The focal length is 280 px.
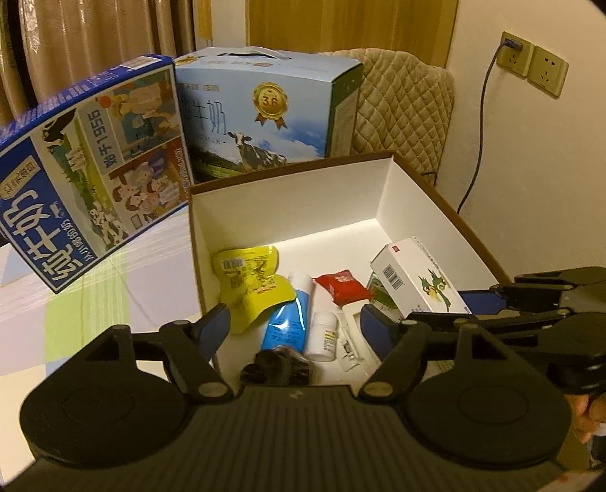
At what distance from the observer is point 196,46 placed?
2.972 ft

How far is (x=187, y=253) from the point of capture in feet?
1.168

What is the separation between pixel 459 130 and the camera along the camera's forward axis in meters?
0.605

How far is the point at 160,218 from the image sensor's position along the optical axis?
387mm

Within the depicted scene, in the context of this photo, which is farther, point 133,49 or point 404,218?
point 133,49

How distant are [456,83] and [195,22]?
0.972m

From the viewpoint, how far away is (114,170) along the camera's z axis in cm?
28.8

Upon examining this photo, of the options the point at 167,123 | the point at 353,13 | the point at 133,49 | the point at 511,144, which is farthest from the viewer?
the point at 133,49

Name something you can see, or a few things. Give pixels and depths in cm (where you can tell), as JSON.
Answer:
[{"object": "green bird", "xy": [438, 285]}, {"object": "red packet", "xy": [341, 286], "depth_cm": 29.8}, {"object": "open storage box", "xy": [284, 212], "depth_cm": 33.3}, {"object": "yellow pouch", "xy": [252, 284], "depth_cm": 30.0}, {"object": "small white bottle", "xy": [324, 335], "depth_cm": 26.4}, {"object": "blue tube", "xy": [290, 322], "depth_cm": 27.9}]

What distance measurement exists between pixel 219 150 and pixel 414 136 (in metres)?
0.449

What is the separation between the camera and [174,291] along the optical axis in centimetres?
31.8

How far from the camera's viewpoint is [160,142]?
0.318 meters

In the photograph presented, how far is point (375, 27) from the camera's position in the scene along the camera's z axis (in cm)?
42.0

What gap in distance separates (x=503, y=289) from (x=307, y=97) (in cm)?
25.8

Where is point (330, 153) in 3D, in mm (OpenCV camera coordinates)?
(40, -105, 327)

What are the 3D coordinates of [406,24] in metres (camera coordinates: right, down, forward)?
(0.232, -0.456, 0.431)

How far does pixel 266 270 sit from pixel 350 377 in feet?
0.502

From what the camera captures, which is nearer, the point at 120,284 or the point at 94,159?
the point at 94,159
